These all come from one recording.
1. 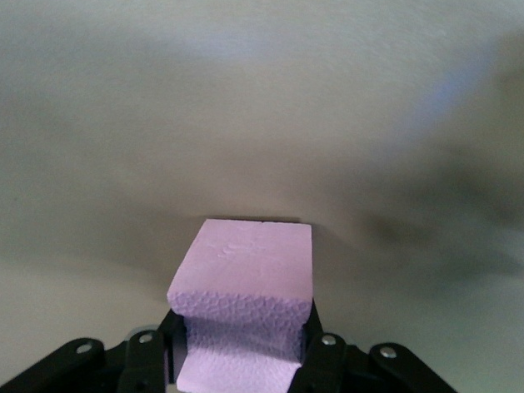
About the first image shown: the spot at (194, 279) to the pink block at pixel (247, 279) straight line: 0.022 m
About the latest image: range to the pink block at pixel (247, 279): 0.131 m
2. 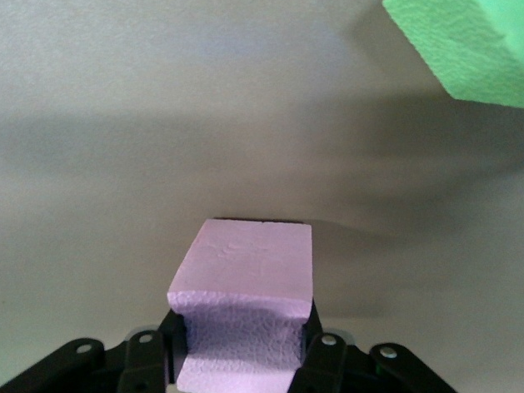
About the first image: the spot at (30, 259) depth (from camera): 0.202 m
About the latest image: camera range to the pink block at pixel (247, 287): 0.127 m
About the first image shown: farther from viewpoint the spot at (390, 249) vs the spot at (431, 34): the spot at (390, 249)
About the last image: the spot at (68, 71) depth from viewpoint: 0.157 m
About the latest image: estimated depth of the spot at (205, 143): 0.169 m
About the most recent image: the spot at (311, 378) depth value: 0.089 m
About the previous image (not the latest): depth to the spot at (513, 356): 0.228 m
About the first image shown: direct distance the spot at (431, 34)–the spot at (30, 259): 0.257 m
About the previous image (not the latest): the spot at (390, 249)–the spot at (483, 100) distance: 0.092 m
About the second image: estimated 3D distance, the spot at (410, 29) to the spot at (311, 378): 0.143 m
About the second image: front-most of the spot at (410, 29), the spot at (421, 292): the spot at (410, 29)
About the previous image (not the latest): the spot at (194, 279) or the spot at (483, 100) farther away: the spot at (483, 100)
